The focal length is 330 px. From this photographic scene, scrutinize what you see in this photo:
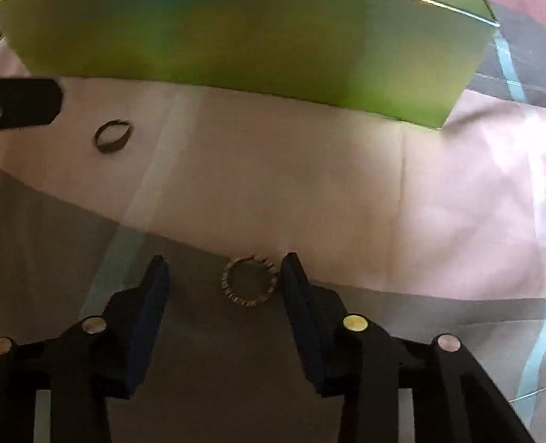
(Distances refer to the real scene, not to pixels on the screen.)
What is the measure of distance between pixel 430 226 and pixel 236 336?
9.5 cm

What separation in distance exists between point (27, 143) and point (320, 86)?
169 millimetres

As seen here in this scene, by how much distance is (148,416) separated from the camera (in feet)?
0.345

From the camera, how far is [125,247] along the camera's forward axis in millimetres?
130

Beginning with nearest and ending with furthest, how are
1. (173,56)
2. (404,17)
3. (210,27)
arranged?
(404,17) < (210,27) < (173,56)

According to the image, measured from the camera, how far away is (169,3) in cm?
11.0

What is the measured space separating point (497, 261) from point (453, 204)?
0.119 feet

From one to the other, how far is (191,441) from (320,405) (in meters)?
0.051

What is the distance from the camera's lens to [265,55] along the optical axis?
0.133m

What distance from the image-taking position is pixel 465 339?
0.383ft

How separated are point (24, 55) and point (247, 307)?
0.687 ft

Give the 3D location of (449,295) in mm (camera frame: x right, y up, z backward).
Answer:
(77, -34, -125)

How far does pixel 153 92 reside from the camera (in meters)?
0.160

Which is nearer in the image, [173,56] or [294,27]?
[294,27]

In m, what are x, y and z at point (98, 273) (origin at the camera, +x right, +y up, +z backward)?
(-0.074, -0.024, -0.125)

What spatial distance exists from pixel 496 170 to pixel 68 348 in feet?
0.651

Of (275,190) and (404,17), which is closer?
(404,17)

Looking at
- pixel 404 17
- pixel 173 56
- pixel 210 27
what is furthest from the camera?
pixel 173 56

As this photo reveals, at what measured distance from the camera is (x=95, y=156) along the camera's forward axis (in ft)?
0.478

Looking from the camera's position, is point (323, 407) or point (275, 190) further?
point (275, 190)

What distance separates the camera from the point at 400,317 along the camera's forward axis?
122 millimetres

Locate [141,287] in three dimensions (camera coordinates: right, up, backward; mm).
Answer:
(-40, -22, -95)

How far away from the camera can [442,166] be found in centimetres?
14.6
